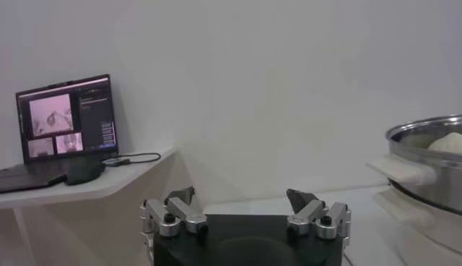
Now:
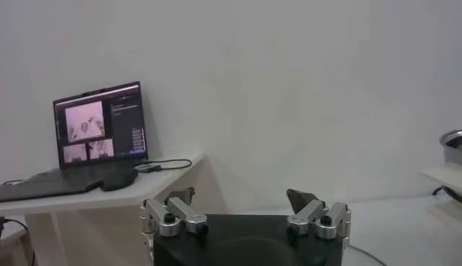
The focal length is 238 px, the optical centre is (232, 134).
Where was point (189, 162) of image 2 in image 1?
[158, 156]
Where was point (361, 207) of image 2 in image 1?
[324, 196]
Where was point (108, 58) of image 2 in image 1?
[76, 49]
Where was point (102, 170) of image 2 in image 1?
[68, 165]
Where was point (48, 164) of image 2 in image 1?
[11, 159]
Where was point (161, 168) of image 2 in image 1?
[130, 162]
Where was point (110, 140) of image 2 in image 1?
[79, 134]
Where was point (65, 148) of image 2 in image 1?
[30, 142]
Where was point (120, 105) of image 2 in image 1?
[89, 98]
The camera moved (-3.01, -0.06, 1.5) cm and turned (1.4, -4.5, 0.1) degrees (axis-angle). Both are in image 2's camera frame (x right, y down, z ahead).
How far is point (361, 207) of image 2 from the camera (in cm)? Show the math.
In image 1: (324, 196)
Lens distortion: small
With the camera's turn undone = (324, 196) rotated by (-1.4, 4.5, -0.1) degrees = (347, 204)
Disparity in x = 347 − 361 = -14 px
Pixels from centre = 347 − 232 = 115 px
Depth = (focal length × move right − pixels from centre × move ahead) / disparity = (238 × (-3.01) − 115 × 1.5) / (-14) = (-716.38 − 172.5) / (-14) = -888.88 / (-14) = 63.5 cm
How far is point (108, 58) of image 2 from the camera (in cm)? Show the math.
In image 1: (76, 49)
Lens distortion: small
With the camera's turn undone = (76, 49) rotated by (-1.4, 4.5, -0.1) degrees = (102, 59)
Disparity in x = 102 − 108 = -6 px, too small to triangulate
Depth by eye ≈ 81.0 cm
